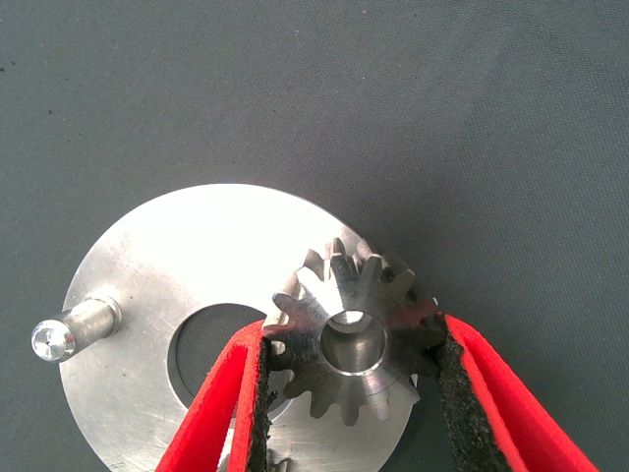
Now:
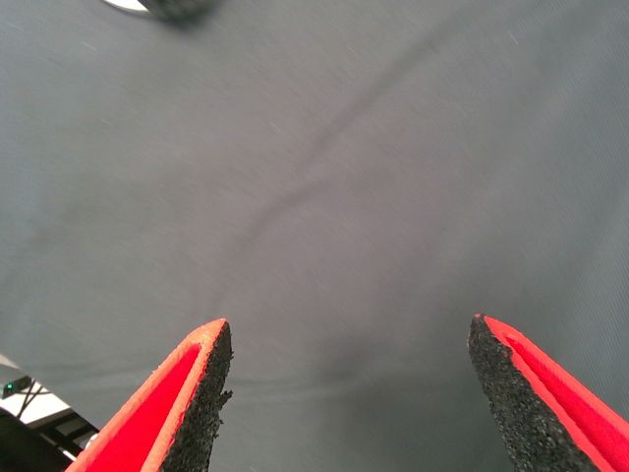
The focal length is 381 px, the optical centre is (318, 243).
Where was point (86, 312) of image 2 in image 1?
out of view
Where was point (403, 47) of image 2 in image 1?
out of view
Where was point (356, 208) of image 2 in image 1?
out of view
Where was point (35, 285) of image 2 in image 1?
out of view
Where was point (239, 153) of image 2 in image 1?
out of view
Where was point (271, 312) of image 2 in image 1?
out of view
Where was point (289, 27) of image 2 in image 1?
out of view
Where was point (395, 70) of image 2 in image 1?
out of view
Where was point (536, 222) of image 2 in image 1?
out of view
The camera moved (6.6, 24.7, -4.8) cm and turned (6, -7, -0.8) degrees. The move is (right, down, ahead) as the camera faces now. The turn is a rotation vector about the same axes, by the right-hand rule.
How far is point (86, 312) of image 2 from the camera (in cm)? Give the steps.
Same point in image 1: out of view, so can't triangulate
Estimated depth ≈ 21.2 cm
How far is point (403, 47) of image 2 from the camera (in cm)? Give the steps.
Same point in image 1: out of view, so can't triangulate
Estimated depth ≈ 17.6 cm
